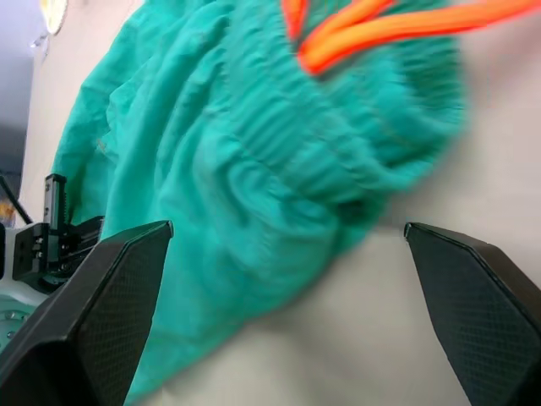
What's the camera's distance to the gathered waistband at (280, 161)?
Roughly 0.094 m

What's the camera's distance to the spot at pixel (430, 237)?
Roughly 0.086 m

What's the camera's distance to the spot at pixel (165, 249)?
Roughly 0.095 m

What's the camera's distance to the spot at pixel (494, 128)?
Roughly 0.086 m

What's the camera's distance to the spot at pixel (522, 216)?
Roughly 0.084 m

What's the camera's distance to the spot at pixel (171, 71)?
Roughly 0.144 m

